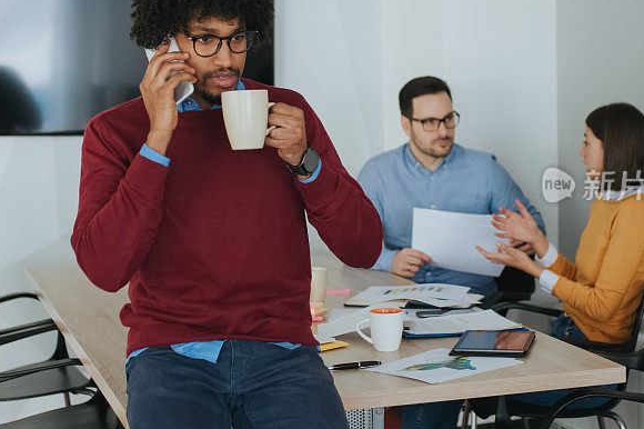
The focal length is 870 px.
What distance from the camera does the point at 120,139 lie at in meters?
1.59

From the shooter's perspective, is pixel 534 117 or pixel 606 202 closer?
pixel 606 202

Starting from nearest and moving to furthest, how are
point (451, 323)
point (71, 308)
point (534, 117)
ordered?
point (451, 323)
point (71, 308)
point (534, 117)

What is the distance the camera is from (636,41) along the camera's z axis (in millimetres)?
2974

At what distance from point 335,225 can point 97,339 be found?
0.80m

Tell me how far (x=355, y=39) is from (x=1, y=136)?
1613 mm

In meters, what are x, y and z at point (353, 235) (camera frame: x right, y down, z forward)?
(0.06, 0.04, 1.66)

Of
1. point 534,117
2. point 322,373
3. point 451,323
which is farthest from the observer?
point 534,117

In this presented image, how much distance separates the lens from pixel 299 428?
56.0 inches

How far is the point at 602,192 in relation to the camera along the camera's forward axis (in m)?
2.55

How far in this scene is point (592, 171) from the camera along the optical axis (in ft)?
8.34

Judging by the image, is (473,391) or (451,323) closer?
(473,391)

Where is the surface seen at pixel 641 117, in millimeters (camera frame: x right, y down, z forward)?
(914, -278, 2462)

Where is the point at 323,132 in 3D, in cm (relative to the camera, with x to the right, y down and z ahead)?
(0, -16, 175)

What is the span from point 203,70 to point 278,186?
0.83ft

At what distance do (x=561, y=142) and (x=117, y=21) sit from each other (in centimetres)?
194

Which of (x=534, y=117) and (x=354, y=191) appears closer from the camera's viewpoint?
(x=354, y=191)

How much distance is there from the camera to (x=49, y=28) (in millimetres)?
3666

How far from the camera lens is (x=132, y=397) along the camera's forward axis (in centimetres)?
146

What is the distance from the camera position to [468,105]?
3840 mm

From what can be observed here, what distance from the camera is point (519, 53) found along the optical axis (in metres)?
3.56

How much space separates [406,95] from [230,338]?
1861mm

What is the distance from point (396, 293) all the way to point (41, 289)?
1227mm
